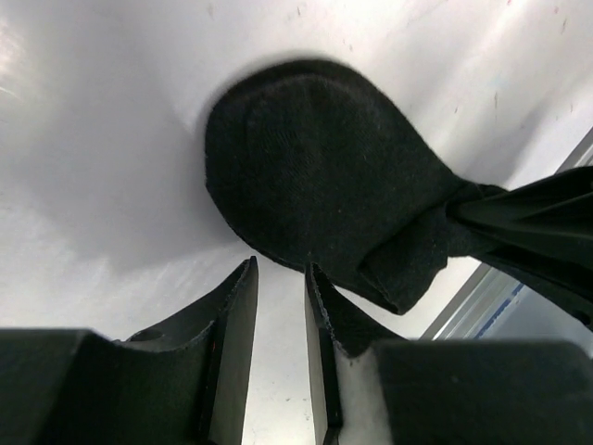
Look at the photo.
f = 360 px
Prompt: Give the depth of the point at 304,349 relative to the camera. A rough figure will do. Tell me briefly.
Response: Maybe 22 cm.

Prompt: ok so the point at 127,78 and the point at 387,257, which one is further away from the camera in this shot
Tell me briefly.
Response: I'd go with the point at 387,257.

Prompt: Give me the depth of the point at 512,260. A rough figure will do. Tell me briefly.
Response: Its depth is about 19 cm.

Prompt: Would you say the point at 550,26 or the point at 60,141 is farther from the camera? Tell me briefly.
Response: The point at 550,26 is further.

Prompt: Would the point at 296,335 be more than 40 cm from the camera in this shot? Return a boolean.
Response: False

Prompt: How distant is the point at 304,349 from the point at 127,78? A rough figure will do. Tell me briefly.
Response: It comes to 17 cm.

